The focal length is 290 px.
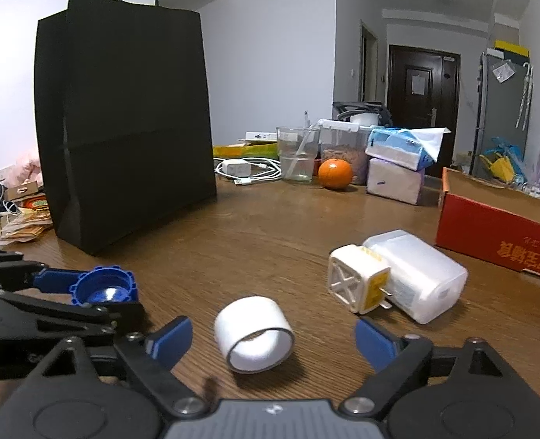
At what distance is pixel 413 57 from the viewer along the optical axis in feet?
12.124

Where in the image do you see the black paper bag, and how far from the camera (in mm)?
(126, 126), 316 mm

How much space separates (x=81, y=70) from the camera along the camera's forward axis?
0.243 m

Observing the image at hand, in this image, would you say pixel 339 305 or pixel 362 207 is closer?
pixel 339 305

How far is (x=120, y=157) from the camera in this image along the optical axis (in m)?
0.316

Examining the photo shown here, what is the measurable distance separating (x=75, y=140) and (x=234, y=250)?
0.220 metres

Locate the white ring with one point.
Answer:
(253, 335)

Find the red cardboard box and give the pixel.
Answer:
(509, 235)

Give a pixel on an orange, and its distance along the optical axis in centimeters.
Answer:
(335, 173), 51.6 centimeters

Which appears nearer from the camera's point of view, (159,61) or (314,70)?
(159,61)

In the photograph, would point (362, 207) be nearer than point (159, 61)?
No

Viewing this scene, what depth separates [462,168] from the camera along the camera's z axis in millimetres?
3456

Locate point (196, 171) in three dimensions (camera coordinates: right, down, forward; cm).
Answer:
(-11.5, -7.7, 44.5)

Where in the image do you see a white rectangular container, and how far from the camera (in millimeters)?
(423, 280), 196 millimeters

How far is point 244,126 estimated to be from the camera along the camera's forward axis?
320.3cm

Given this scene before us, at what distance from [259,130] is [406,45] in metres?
2.976

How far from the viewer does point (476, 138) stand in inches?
90.75

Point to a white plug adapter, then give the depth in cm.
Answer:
(359, 284), 20.4 cm

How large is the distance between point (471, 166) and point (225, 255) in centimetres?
316.0

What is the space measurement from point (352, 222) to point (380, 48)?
4.377 m

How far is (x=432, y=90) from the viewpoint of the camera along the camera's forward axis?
3.727m

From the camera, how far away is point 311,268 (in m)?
0.279

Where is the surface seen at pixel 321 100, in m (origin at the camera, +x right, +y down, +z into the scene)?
(0.496, -1.172, 2.652)
